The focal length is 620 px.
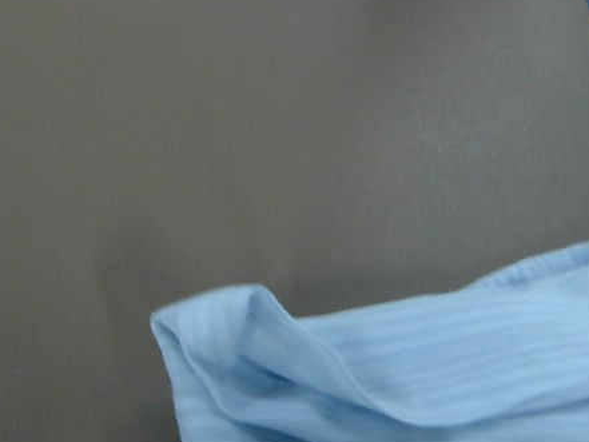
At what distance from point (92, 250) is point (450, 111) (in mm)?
161

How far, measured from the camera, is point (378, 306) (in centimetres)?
23.2

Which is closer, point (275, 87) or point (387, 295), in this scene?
point (387, 295)

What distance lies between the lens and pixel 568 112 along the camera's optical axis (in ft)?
0.897

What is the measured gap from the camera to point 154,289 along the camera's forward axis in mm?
236

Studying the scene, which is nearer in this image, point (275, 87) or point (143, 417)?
point (143, 417)

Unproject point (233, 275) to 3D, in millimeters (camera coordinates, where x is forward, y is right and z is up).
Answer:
(239, -24, -21)

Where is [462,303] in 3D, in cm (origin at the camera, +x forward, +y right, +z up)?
(22.7, 6.1, -3.0)

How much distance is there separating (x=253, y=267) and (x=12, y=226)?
9.6cm

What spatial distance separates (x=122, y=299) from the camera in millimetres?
234

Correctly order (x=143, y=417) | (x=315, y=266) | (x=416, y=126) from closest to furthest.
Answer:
(x=143, y=417), (x=315, y=266), (x=416, y=126)

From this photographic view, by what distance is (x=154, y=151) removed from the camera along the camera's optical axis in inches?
10.12

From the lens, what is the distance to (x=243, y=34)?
28.1cm

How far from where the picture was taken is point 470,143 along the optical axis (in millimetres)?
265

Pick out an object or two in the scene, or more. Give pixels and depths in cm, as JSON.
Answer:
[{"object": "shirt", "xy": [462, 399], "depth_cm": 21.2}]

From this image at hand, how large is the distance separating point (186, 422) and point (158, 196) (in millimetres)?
89

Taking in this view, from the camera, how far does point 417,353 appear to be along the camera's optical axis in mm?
219
